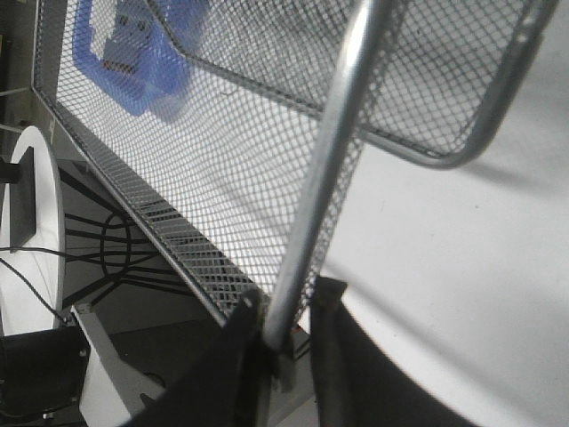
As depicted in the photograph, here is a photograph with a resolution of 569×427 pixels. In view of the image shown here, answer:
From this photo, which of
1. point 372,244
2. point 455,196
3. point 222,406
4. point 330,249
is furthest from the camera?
point 330,249

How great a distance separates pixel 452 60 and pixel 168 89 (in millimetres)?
227

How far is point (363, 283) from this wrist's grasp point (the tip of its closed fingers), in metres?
0.118

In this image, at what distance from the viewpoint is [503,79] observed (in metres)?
0.120

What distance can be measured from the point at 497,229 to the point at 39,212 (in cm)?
83.4

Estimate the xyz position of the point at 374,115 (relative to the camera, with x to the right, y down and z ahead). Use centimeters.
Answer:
(4.7, -4.5, 22.4)

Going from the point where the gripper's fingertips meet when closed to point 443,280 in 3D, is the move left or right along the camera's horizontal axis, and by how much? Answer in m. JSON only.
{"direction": "right", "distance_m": 0.069}

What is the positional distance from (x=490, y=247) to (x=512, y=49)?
9.0 centimetres

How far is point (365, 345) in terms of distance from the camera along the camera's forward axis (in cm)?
8.5

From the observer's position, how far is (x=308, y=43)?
0.845 ft

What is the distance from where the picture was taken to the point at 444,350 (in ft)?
0.638

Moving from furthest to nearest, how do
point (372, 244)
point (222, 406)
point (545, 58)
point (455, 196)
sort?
point (372, 244) → point (455, 196) → point (545, 58) → point (222, 406)

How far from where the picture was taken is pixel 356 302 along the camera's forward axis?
23.2 centimetres

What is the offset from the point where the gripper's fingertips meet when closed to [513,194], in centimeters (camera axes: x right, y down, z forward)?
(8.8, -3.5, 5.8)

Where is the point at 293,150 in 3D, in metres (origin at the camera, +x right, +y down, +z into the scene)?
(0.007, -0.032, 0.266)

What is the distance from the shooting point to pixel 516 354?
17.3cm

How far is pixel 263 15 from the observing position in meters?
0.284

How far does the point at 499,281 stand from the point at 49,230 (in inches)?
30.55

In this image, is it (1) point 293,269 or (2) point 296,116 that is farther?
(2) point 296,116

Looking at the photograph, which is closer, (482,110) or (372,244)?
(482,110)

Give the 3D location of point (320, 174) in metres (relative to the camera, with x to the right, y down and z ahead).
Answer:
(0.007, -0.005, 0.076)

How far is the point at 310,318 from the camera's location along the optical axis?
0.099 metres

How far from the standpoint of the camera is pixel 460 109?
0.624 feet

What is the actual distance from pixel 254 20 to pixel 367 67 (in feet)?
0.808

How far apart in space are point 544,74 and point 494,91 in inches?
2.44

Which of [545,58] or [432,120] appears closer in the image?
[545,58]

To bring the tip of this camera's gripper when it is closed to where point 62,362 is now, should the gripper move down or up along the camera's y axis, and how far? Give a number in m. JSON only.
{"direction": "down", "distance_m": 0.148}
